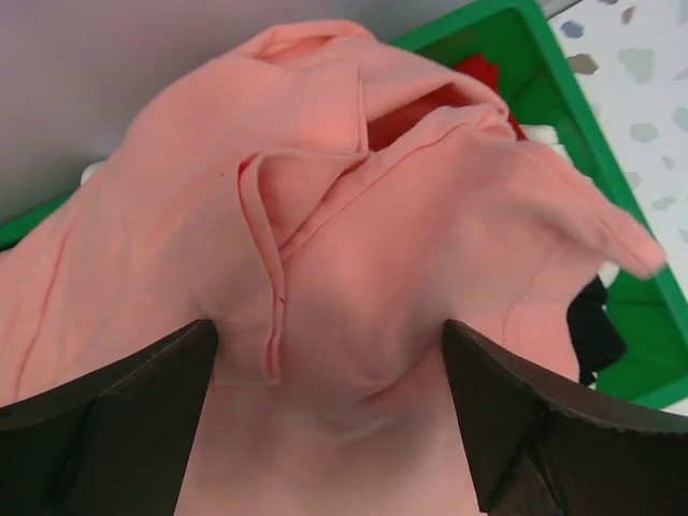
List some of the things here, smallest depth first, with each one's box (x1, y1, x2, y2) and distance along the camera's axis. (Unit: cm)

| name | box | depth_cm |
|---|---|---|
| black cloth | [567, 276, 628, 385] | 17.3 |
| green plastic bin | [0, 0, 688, 408] | 24.8 |
| red cloth | [455, 54, 527, 140] | 27.0 |

